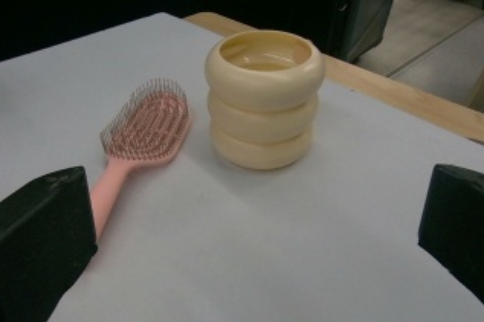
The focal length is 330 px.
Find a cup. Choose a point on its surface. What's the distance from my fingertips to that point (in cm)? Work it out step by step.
Where the fingertips would meet: at (259, 202), depth ≈ 11.2 cm
Cup: at (264, 96), depth ≈ 25.7 cm
Forward = object depth - fingertip depth = 25.7 - 11.2 = 14.5 cm
Right of the fingertips ≈ 1.6 cm
Down from the fingertips ≈ -7.3 cm
Straight-line distance = √(forward² + right² + down²) = √(14.5² + 1.6² + (-7.3)²) = 16.3 cm
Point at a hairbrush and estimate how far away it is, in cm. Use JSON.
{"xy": [139, 138], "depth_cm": 34.0}
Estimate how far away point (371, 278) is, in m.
0.240
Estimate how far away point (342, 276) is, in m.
0.241
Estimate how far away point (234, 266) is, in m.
0.249
